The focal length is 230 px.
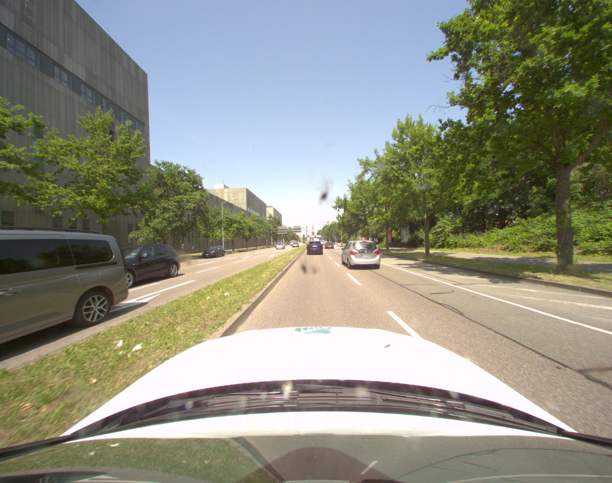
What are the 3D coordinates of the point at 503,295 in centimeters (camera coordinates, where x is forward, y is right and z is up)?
(615, 519, -146)

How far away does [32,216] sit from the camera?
19408 mm

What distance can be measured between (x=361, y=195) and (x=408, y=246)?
13387mm

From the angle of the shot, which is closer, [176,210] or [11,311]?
[11,311]

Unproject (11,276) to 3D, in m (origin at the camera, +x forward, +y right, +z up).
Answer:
(3.22, -4.19, -0.50)

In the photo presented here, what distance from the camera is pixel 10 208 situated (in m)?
17.9

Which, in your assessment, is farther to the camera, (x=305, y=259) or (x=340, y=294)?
(x=305, y=259)

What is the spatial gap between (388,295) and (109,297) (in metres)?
6.53

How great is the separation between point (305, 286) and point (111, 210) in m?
19.4

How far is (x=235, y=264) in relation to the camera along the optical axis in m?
17.6

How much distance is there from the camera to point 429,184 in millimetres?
14726

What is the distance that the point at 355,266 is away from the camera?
1231cm

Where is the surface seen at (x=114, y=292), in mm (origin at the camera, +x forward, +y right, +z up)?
(4803, -4111, -1080)

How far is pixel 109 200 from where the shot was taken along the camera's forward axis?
19.0 metres

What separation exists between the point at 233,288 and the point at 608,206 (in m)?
23.0

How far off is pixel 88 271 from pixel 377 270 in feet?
34.7

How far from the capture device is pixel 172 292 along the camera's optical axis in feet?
23.6

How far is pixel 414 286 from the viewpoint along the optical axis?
24.8ft

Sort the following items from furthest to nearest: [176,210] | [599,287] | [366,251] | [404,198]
[176,210]
[404,198]
[366,251]
[599,287]

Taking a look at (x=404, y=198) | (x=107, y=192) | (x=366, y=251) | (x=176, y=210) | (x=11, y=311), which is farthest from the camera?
(x=176, y=210)

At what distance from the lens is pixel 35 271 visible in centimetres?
352

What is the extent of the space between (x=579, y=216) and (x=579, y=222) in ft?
6.99

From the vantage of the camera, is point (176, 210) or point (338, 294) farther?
point (176, 210)
